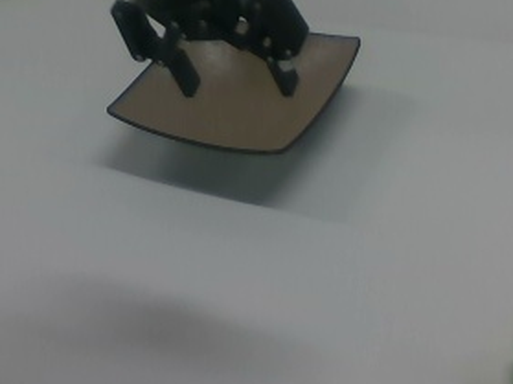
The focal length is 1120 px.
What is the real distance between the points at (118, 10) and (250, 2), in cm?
11.3
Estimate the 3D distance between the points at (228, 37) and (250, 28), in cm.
1.9
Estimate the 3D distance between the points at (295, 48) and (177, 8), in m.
0.092
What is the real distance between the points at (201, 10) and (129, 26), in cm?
7.3
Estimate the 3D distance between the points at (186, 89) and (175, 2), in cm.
13.0
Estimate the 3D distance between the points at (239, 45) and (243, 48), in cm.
0.4
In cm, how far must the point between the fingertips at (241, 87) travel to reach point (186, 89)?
4.6
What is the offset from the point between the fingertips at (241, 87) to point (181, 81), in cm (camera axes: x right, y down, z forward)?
-4.9, -0.4, 0.8
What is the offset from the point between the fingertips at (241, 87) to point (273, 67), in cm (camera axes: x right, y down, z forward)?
2.0, -1.7, -5.2
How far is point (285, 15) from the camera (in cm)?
81.1
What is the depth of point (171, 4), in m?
0.796
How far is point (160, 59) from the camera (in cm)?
88.8
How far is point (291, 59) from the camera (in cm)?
84.8
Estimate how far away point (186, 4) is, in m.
0.795
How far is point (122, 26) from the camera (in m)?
0.876
